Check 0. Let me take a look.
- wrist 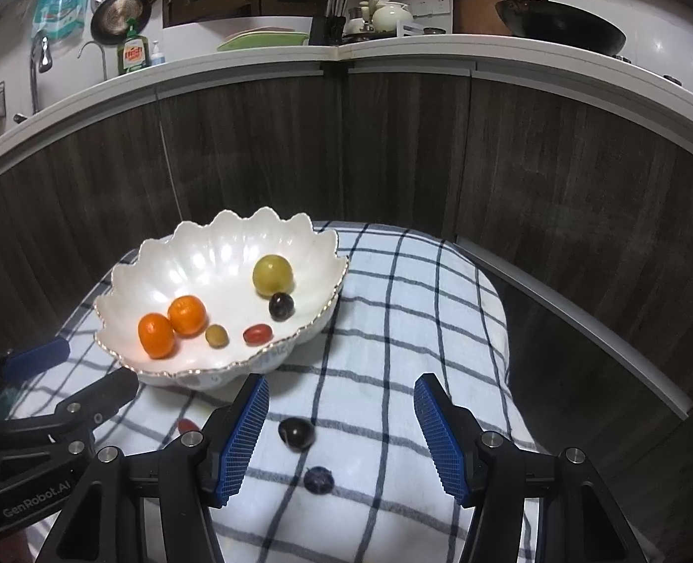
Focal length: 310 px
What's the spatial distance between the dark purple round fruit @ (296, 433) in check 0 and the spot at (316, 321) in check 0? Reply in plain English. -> Just about 0.089 m.
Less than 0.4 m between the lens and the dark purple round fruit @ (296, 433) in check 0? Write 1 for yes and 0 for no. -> 1
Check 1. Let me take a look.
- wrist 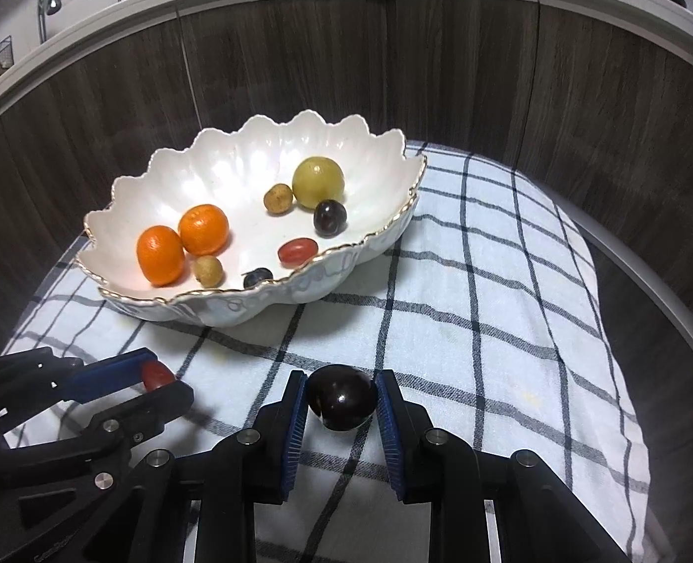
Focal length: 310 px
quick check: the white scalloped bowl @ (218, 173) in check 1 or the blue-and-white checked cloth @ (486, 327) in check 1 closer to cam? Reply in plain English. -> The blue-and-white checked cloth is closer.
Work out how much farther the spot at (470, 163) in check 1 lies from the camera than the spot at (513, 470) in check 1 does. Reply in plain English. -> Estimated 0.279 m.
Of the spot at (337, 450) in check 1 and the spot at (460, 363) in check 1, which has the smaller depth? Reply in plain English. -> It's the spot at (337, 450) in check 1.
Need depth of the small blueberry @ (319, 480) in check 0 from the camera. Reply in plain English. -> 0.176 m from the camera.
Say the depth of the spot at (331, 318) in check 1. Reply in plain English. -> Around 0.195 m.
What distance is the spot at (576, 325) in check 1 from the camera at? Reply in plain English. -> I'd say 0.169 m.
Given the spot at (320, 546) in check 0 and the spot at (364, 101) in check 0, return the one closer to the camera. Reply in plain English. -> Going with the spot at (320, 546) in check 0.
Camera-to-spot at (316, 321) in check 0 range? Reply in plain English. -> Estimated at 0.243 m.
